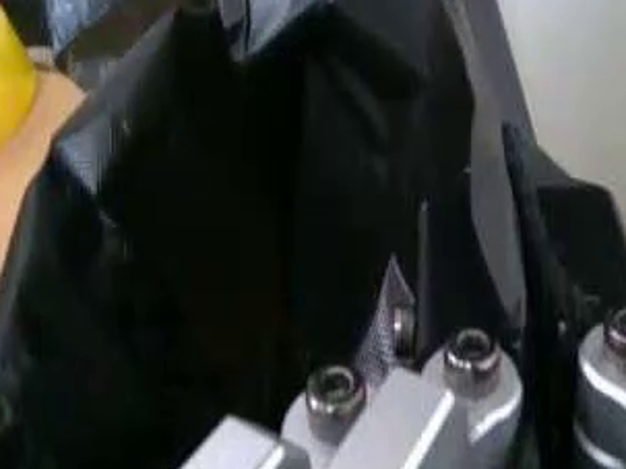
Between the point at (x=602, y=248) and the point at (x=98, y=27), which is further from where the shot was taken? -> The point at (x=98, y=27), it's more distant.
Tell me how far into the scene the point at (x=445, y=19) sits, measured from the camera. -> It's about 13.1 centimetres away.
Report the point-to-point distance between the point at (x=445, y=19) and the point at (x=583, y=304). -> It's about 5.6 centimetres.
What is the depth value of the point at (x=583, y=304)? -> The point at (x=583, y=304) sits about 9.4 centimetres away.
